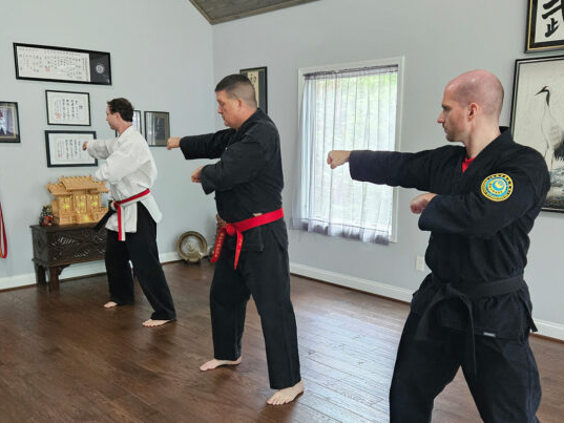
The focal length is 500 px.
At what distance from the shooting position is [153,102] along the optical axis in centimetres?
516

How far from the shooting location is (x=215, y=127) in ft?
18.7

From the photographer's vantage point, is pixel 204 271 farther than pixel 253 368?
Yes

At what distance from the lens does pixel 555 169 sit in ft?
10.4

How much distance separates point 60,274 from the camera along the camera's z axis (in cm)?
461

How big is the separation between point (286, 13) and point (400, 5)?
4.18 feet

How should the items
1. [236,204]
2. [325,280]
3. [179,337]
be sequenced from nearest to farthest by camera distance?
1. [236,204]
2. [179,337]
3. [325,280]

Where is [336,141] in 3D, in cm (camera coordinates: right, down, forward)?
(48, -62, 439)

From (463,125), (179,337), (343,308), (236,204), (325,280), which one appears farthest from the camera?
(325,280)

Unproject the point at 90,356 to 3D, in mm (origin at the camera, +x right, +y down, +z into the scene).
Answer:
(-1157, 878, 3044)

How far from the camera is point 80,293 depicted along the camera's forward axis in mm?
4341

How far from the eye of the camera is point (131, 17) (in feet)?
16.3

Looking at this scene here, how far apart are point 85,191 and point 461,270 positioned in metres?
3.80

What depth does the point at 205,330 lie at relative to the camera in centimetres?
349

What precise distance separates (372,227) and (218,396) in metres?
2.16

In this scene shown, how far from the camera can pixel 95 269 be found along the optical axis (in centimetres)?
495

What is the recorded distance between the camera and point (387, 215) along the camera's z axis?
4130 mm

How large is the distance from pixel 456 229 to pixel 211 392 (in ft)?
5.59

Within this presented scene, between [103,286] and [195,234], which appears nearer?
[103,286]

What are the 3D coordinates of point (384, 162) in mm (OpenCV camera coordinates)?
(393, -188, 1888)

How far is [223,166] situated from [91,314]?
2179mm

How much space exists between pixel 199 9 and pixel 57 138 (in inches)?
81.2

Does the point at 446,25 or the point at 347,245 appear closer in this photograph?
the point at 446,25
